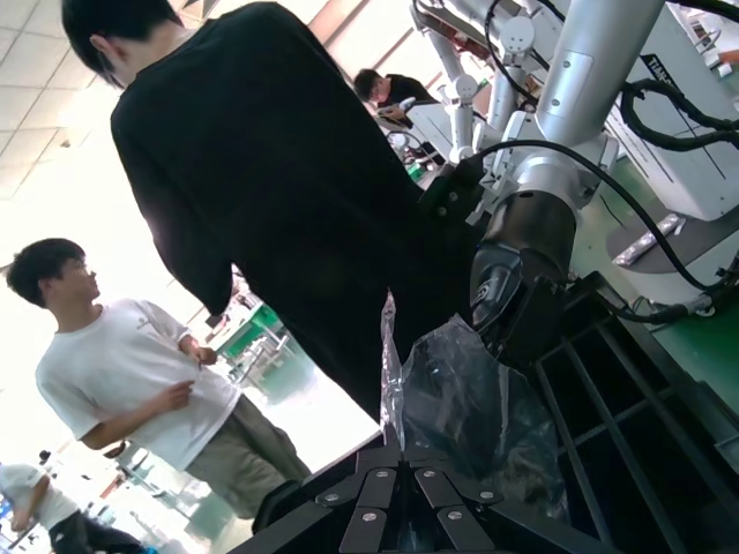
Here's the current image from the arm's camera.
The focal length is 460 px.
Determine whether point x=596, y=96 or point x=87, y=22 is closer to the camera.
Point x=596, y=96 is nearer.
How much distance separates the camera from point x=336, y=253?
Somewhere near 781 millimetres.
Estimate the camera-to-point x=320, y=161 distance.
762 millimetres from the camera.
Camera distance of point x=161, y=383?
1686 millimetres from the camera.
